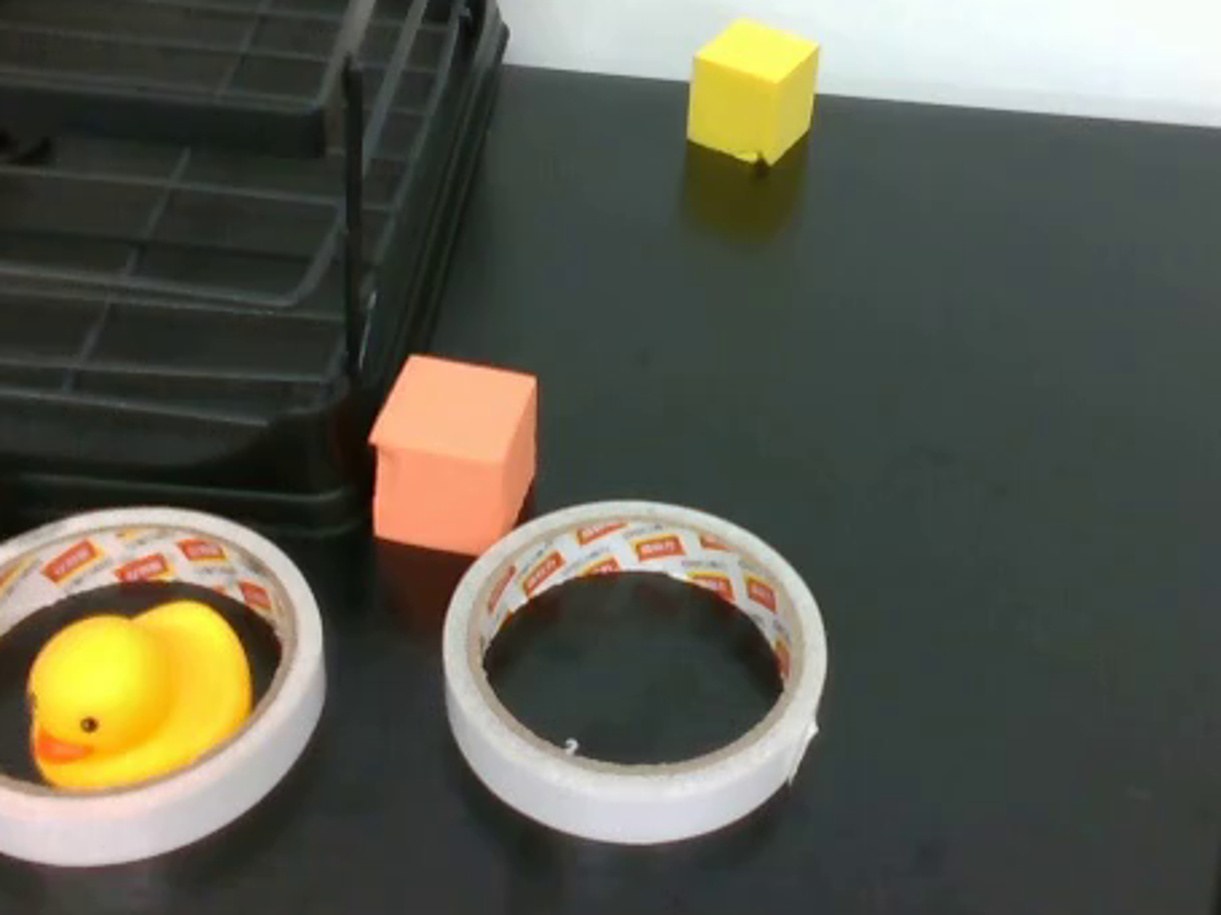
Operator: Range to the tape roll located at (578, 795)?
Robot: The depth is 37.0 cm.
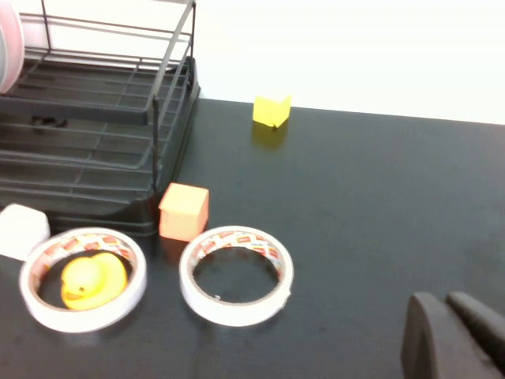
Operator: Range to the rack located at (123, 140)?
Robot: The depth is 53.4 cm.
